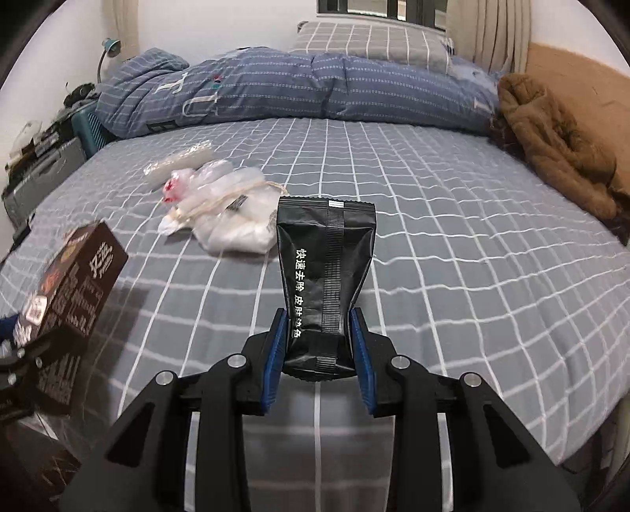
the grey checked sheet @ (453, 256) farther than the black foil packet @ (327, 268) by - 100 mm
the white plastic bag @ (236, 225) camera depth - 218 mm
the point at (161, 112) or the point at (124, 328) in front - the point at (124, 328)
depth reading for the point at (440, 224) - 269 mm
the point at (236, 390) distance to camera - 63 mm
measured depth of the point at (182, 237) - 249 mm
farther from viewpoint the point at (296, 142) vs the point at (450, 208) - the point at (296, 142)
